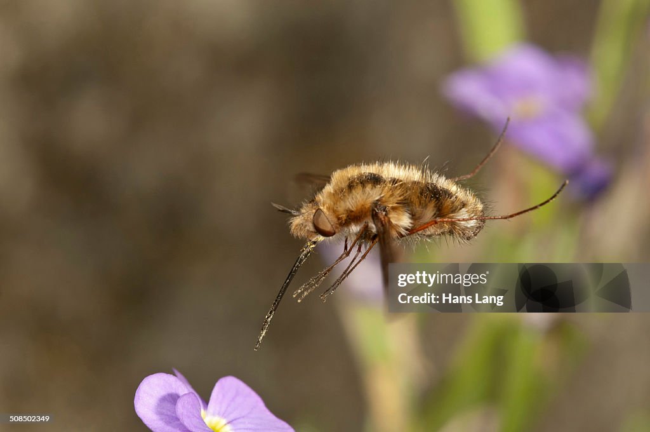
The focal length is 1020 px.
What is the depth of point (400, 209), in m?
0.05
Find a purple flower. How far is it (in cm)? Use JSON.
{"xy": [537, 110], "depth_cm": 8.6}
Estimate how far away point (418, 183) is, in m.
0.05
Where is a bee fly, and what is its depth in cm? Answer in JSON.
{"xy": [382, 215], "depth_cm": 5.3}
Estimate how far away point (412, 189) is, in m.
0.05
